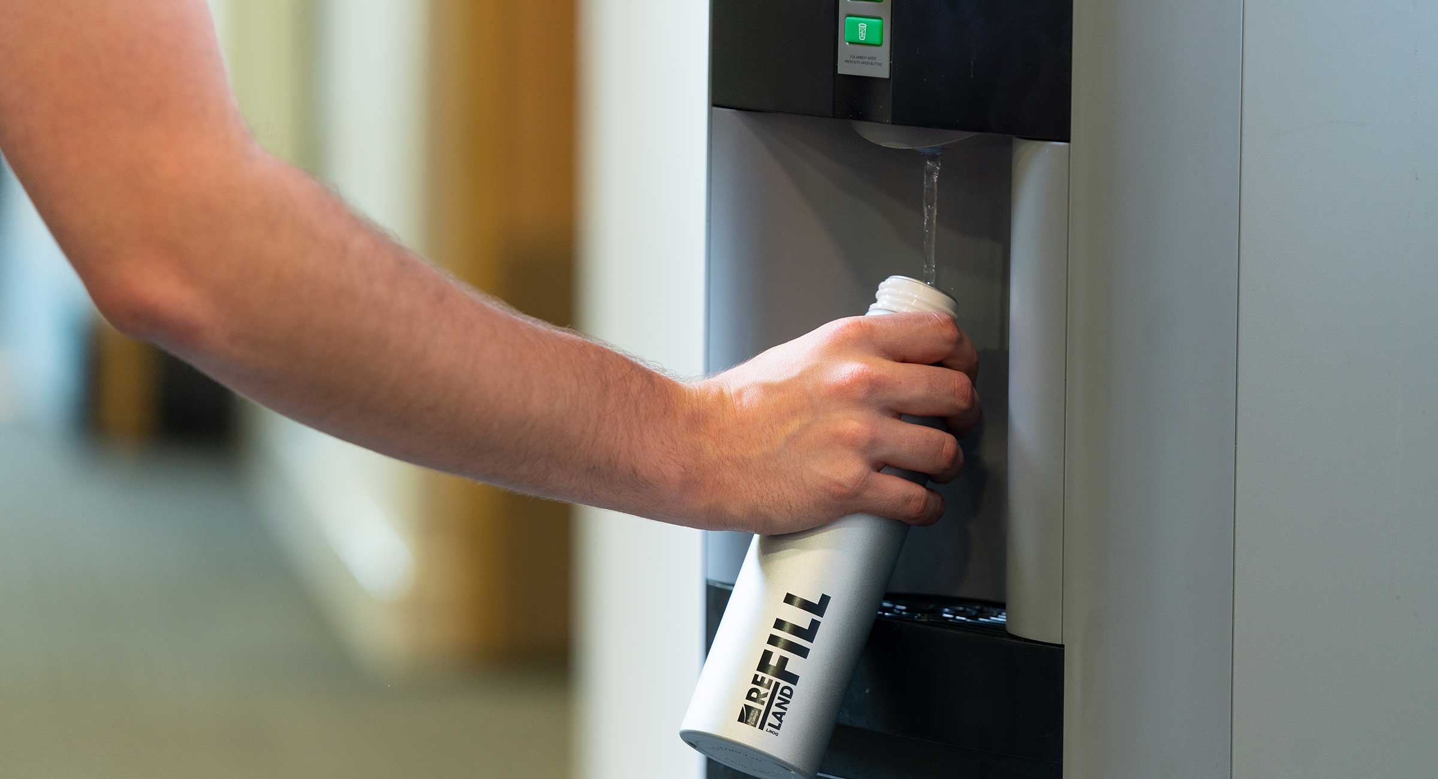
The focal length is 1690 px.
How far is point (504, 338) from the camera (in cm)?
66.2
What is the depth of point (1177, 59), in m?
0.69
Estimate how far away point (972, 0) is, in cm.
73.2
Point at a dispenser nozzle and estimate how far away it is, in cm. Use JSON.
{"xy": [909, 135], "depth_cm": 75.9}
